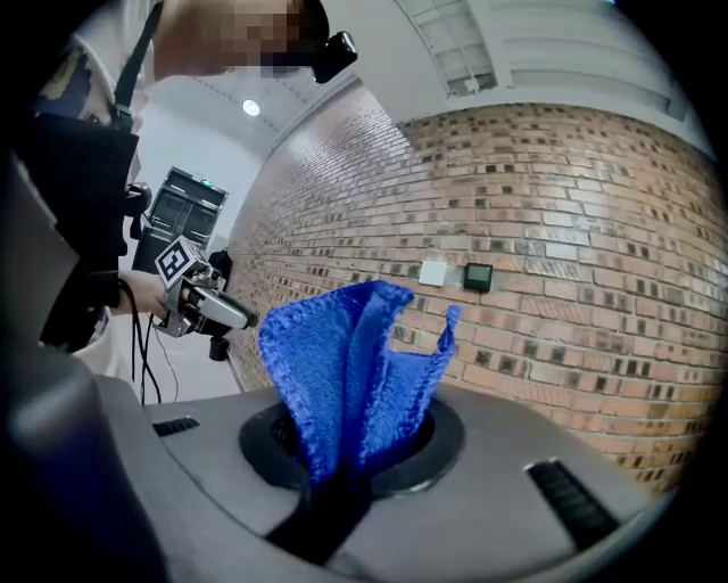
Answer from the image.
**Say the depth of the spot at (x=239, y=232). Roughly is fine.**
roughly 284 centimetres

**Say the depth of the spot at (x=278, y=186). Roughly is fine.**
roughly 202 centimetres

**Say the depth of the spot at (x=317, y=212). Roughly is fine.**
roughly 117 centimetres

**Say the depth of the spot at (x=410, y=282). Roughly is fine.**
roughly 65 centimetres

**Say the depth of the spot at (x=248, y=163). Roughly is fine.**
roughly 336 centimetres

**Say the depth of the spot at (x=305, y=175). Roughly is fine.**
roughly 152 centimetres

